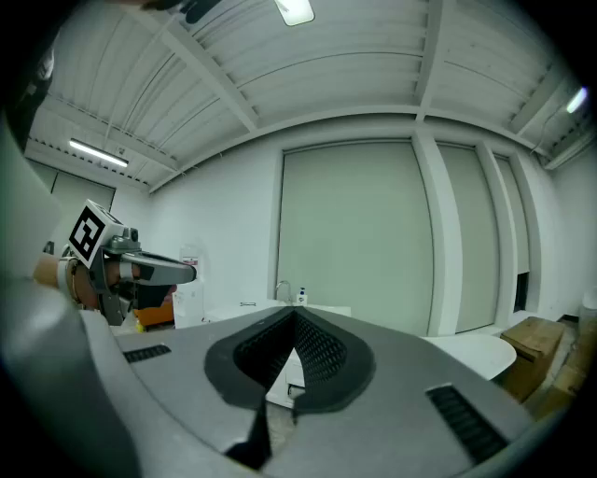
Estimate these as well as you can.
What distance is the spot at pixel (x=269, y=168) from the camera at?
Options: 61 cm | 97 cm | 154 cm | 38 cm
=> 154 cm
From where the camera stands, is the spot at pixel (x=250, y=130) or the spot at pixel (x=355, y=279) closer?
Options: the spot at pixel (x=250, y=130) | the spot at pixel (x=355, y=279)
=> the spot at pixel (x=355, y=279)
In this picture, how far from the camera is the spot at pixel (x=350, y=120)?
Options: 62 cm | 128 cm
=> 128 cm
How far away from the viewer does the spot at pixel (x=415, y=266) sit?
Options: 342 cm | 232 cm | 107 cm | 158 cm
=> 107 cm
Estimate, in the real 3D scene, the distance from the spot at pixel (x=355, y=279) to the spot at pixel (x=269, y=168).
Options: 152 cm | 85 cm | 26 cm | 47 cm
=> 152 cm
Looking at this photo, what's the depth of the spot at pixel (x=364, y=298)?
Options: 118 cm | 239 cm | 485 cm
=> 118 cm
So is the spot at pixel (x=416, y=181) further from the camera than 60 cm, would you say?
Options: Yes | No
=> Yes
